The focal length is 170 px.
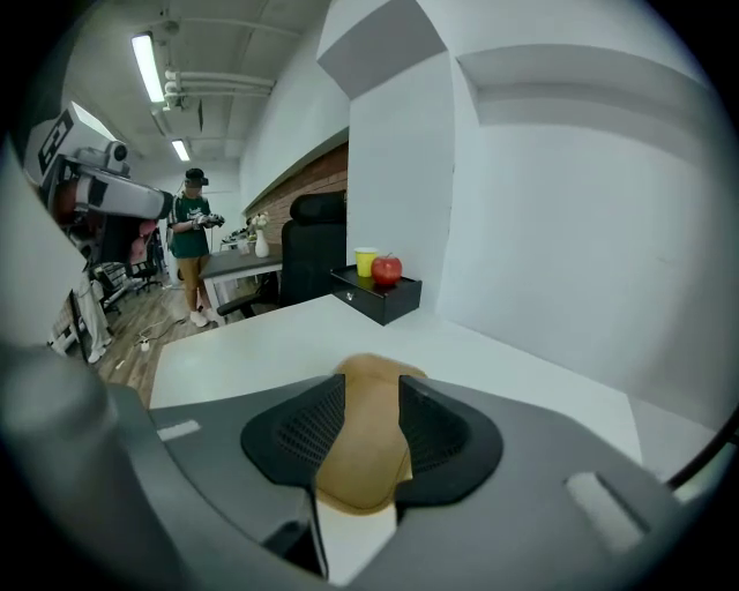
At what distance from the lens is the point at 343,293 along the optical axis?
0.489 m

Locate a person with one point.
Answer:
[188,237]

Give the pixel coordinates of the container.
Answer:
[363, 444]

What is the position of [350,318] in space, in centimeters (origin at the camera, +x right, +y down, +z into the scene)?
(-5.3, 6.6, 42.5)

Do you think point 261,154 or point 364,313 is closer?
point 364,313

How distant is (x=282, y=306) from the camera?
3.179 feet

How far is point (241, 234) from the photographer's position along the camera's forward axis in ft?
8.524

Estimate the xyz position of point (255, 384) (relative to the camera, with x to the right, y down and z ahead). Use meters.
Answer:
(-0.187, 0.152, 0.230)

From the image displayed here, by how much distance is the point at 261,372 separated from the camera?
256mm

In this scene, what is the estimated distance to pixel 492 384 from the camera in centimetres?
23.5

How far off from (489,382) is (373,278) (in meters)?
0.362

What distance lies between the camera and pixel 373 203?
0.520 m

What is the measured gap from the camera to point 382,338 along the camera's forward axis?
35.5cm

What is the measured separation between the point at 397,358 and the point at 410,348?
0.039 m

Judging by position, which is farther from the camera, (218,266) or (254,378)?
(218,266)

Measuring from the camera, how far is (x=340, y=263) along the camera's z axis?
871mm

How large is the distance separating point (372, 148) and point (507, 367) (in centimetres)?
68.1

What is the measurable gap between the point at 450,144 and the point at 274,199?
2271 mm

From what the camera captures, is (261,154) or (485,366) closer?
(485,366)
